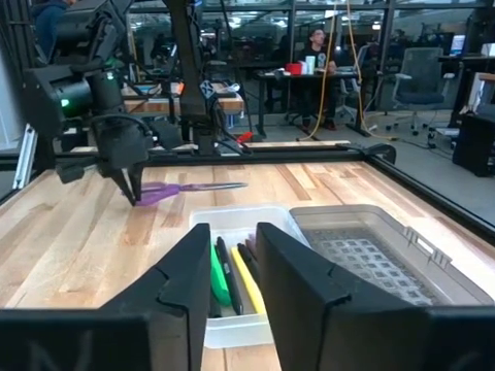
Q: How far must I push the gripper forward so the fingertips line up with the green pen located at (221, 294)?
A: 7.4 in
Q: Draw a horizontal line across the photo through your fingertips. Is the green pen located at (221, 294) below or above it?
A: below
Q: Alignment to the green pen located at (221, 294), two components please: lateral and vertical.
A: left: 0.0 in and down: 6.7 in
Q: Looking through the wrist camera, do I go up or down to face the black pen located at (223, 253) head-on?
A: down
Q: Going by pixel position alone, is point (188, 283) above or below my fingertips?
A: below
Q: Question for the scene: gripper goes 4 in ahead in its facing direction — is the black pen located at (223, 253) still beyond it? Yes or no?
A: yes
